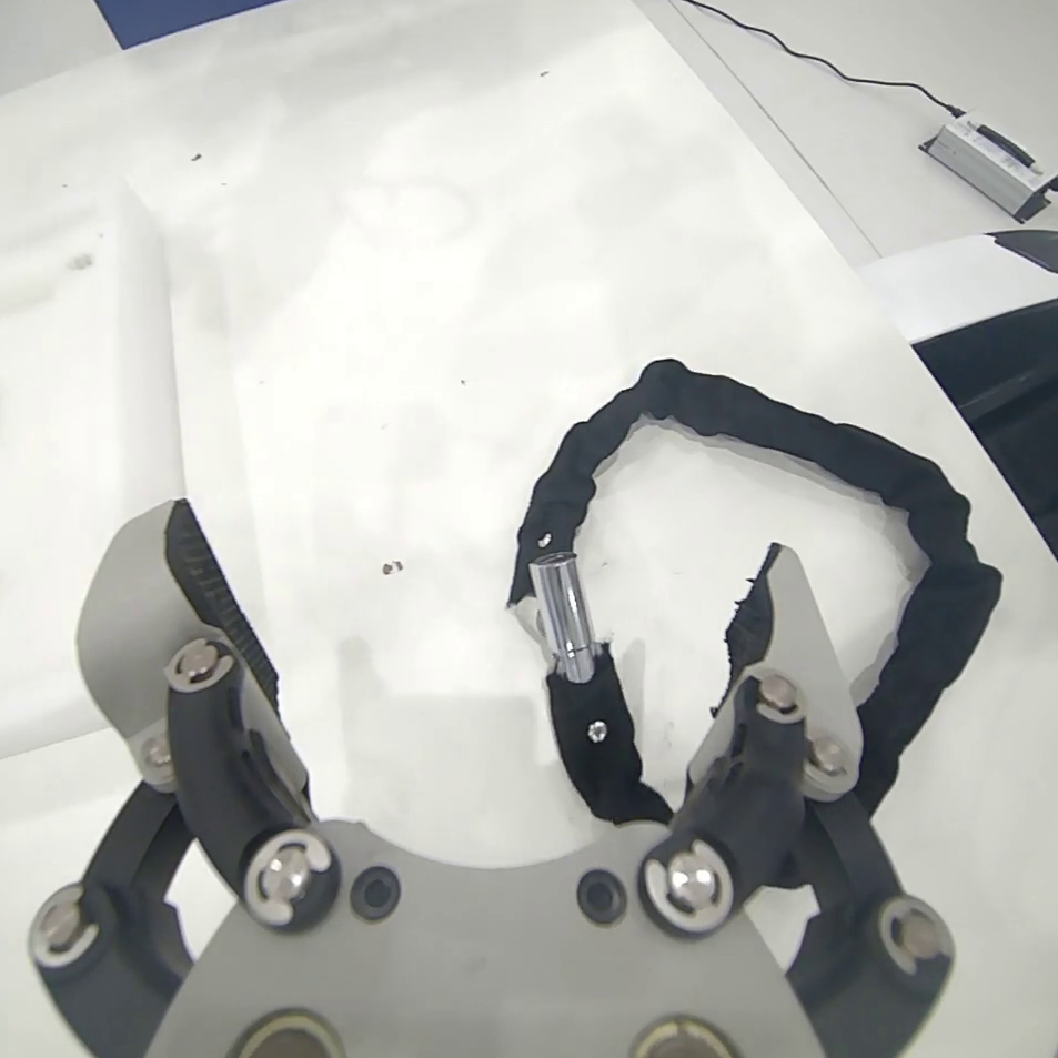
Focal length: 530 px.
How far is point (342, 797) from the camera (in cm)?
20.6
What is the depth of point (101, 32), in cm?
152.3
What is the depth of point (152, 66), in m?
0.414
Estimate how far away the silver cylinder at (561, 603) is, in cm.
19.3
